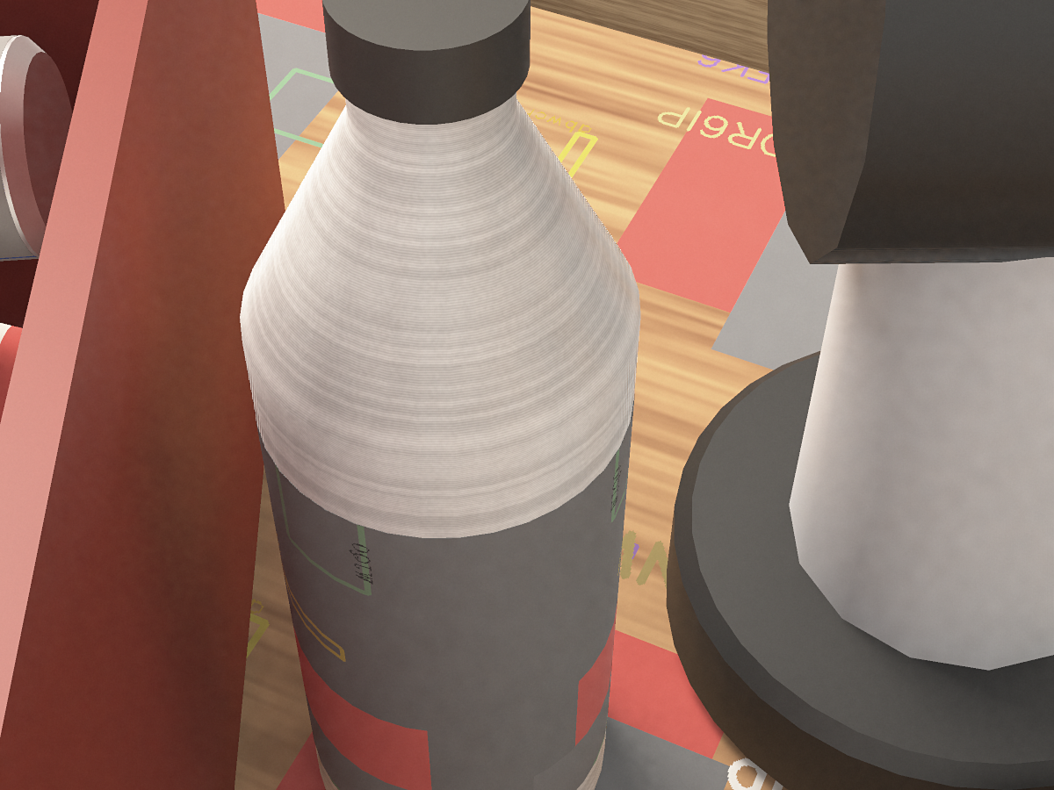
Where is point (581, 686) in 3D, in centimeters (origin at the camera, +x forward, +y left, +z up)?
(33.6, -1.1, -6.0)

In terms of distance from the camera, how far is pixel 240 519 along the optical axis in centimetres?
40.1

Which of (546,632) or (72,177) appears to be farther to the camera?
(546,632)

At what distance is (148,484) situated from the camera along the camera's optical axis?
0.960 ft

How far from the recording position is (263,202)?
1.503 ft

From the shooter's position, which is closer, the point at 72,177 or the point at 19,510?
the point at 19,510

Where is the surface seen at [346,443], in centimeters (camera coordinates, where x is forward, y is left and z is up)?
(26.2, 2.9, -0.8)

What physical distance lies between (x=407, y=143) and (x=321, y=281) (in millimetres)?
29

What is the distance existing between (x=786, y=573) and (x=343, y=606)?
12.6cm

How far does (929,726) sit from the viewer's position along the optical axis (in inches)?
14.10

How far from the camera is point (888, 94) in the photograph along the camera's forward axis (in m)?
0.233

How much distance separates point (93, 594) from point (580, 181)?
0.308 meters

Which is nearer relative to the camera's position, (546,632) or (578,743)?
(546,632)

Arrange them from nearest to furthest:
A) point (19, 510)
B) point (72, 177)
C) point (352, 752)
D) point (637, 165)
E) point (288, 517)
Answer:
point (19, 510) → point (72, 177) → point (288, 517) → point (352, 752) → point (637, 165)

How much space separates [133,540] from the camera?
0.279 meters

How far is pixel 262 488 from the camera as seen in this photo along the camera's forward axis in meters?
0.445

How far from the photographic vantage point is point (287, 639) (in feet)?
1.355

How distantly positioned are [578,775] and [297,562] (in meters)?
0.097

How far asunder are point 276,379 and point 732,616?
0.492 feet

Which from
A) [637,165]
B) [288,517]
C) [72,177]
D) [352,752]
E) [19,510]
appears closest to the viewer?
[19,510]

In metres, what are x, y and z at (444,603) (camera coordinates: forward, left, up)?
(0.291, 0.015, -0.037)

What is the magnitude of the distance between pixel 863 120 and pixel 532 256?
5.4 cm

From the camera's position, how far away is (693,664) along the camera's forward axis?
394mm
